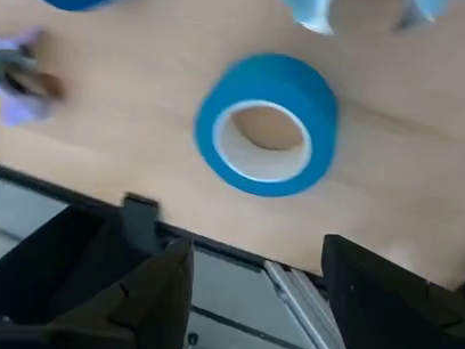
**Question:** Compute the depth of the blue tape roll located at (268, 124) in camera coordinates. (in metres)
**Answer:** 0.189 m

**Question:** left or right for the blue tape roll located at (268, 124)
**Answer:** right

**Question:** Where is the blue tape roll located at (268, 124) vertically relative to where my hand is pointing, in the wrist camera image (metres)?
**Answer:** up by 0.019 m

